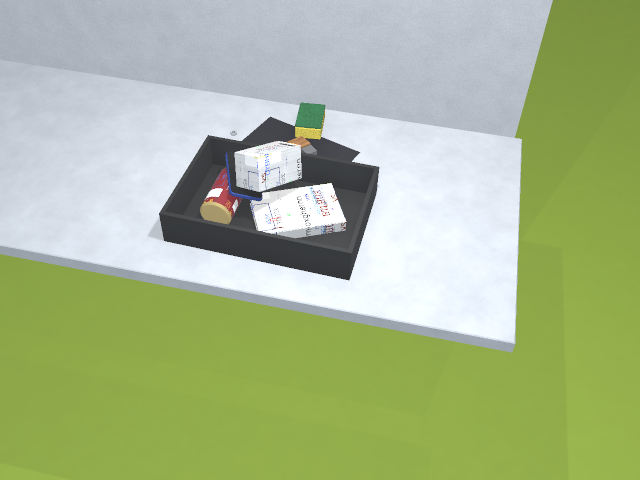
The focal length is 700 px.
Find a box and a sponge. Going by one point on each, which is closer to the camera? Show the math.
Box: at (268, 165), depth ≈ 136.2 cm
Sponge: at (310, 120), depth ≈ 164.1 cm
Depths: 136.2 < 164.1
Closer: box
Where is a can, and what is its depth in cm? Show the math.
Position in the image: (220, 201)
Edges: (210, 191), (237, 206)
Span in the image = √((237 − 210)² + (206 − 191)²) = 31 px
Real span ≈ 6.1 cm
Depth = focal length × real span / span in the image = 700 × 6.1 / 31 = 137.7 cm
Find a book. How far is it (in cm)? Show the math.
Position in the image: (299, 212)
Edges: (254, 219), (340, 206)
Span in the image = √((340 − 254)² + (219 − 206)²) = 87 px
Real span ≈ 17.9 cm
Depth = focal length × real span / span in the image = 700 × 17.9 / 87 = 144.0 cm
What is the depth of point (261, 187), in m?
1.36
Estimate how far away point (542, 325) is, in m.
2.48
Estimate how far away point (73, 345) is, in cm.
236.2
